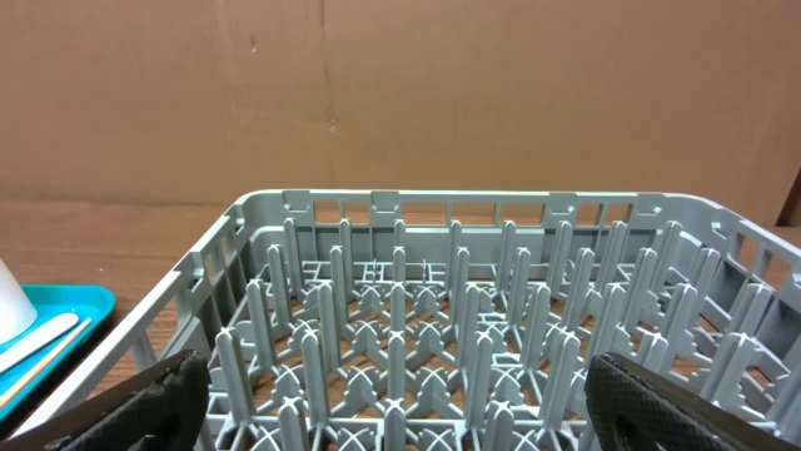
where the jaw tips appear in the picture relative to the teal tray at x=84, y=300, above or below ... below
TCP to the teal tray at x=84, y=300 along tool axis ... 26 cm
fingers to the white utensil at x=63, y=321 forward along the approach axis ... 23 cm
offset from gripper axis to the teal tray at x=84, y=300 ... 32 cm left, then 17 cm down
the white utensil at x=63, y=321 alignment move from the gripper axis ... 32 cm left, then 17 cm down
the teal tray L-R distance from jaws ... 32 cm left
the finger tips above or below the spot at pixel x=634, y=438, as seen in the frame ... above
